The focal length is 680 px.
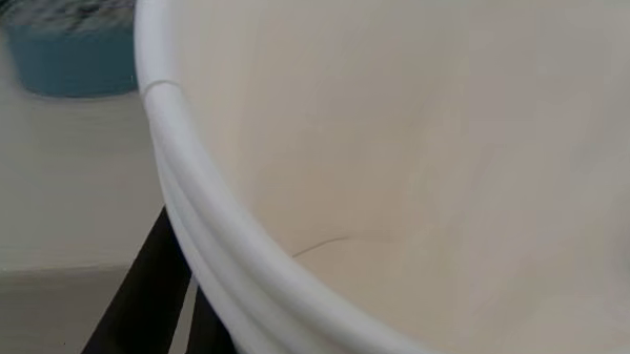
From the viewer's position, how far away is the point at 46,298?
0.335 m

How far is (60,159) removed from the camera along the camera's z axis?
41.8 cm

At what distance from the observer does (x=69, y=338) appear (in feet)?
1.151

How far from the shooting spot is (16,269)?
331 millimetres

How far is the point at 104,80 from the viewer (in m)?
0.483

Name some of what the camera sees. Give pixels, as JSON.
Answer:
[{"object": "cup", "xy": [443, 145]}]
